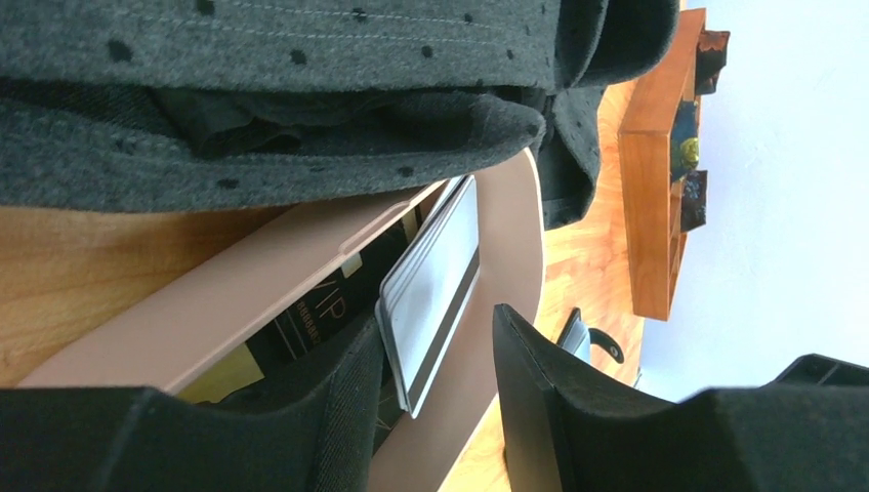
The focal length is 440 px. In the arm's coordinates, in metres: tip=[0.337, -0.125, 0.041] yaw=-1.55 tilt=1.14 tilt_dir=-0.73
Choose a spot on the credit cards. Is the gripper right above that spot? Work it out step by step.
Credit cards: at (430, 282)
Going straight down, the gripper lands at: (421, 301)
Offset right in the image ≈ 0.008 m
Offset up in the image ≈ 0.006 m
Image right, in the arm's axes = (cos(yaw), sin(yaw)) = (cos(-1.55), sin(-1.55)) = (0.021, -1.000)
Image up, in the arm's axes = (-sin(yaw), cos(yaw)) = (1.000, 0.021)
Move = offset right × image right + offset up × image up = 0.008 × (0.021, -1.000) + 0.006 × (1.000, 0.021) = (0.006, -0.008) m
Goal = tip + move = (0.337, -0.125) + (0.006, -0.008) = (0.343, -0.133) m
Distance to move = √(0.006² + (-0.008)²) = 0.010 m
Lined up (within 0.02 m)? 0.010 < 0.02, so yes
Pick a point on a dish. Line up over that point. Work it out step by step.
Dish: at (511, 236)
Going straight down, the gripper lands at: (421, 301)
Offset right in the image ≈ 0.062 m
Offset up in the image ≈ 0.018 m
Image right, in the arm's axes = (cos(yaw), sin(yaw)) = (cos(-1.55), sin(-1.55)) = (0.021, -1.000)
Image up, in the arm's axes = (-sin(yaw), cos(yaw)) = (1.000, 0.021)
Move = offset right × image right + offset up × image up = 0.062 × (0.021, -1.000) + 0.018 × (1.000, 0.021) = (0.019, -0.062) m
Goal = tip + move = (0.337, -0.125) + (0.019, -0.062) = (0.356, -0.187) m
Distance to move = √(0.019² + (-0.062)²) = 0.065 m
Lined up before moving (within 0.02 m)? 0.065 ≥ 0.02, so no
